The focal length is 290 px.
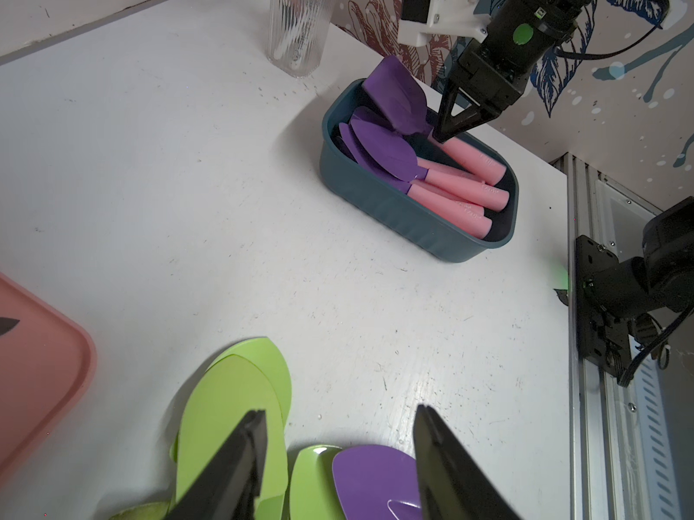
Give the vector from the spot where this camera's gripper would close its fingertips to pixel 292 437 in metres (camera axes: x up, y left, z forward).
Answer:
(-0.084, 0.042, 0.138)

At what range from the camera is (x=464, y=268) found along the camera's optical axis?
0.373 meters

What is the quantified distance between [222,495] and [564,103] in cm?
72.1

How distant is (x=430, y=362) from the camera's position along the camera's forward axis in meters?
0.301

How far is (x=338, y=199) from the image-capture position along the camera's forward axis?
35.8cm

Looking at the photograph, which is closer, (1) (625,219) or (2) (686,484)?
(2) (686,484)

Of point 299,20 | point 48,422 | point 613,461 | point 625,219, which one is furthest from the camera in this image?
point 625,219

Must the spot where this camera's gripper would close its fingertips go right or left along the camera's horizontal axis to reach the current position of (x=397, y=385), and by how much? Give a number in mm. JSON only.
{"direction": "right", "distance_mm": 49}

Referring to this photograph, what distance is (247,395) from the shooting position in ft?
0.731

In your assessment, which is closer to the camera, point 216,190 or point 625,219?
point 216,190

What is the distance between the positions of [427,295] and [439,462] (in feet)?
0.889

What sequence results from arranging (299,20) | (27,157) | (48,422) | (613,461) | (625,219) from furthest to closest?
(625,219) > (299,20) > (613,461) > (27,157) > (48,422)

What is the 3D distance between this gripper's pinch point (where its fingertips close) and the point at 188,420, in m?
0.161

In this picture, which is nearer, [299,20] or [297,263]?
[297,263]

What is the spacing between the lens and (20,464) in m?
0.180

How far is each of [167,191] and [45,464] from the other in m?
0.217

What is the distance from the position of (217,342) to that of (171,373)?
38 millimetres

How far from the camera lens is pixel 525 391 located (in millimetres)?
323

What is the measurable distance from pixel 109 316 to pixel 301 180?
22.5 cm

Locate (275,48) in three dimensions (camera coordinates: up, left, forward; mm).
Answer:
(292, 106, 422)

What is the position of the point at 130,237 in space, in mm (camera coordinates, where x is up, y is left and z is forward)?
(20, 197, 262)

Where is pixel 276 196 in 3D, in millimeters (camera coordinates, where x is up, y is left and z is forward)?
(68, 81, 331)

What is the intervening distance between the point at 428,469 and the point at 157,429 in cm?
21.3

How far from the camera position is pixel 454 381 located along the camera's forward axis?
301 mm

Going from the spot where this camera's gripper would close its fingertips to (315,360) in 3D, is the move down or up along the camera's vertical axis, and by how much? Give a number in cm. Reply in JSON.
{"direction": "down", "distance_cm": 3.7}

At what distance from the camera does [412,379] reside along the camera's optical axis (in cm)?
28.8

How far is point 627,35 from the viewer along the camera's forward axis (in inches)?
17.77
